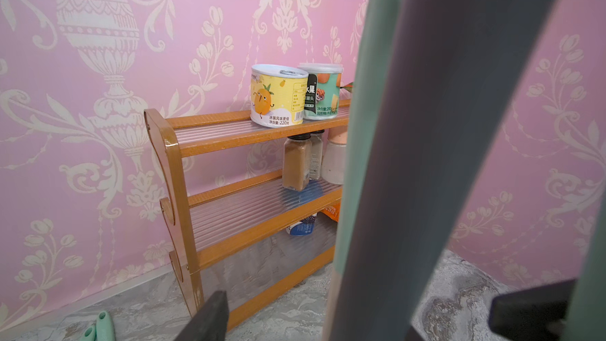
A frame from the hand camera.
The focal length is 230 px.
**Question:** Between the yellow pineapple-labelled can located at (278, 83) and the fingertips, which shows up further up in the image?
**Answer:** The yellow pineapple-labelled can located at (278, 83).

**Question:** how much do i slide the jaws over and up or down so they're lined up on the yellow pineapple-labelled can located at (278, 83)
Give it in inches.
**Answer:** 0.9 inches left / 2.0 inches up.

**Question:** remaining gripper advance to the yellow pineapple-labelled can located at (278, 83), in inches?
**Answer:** Around 8.9 inches.

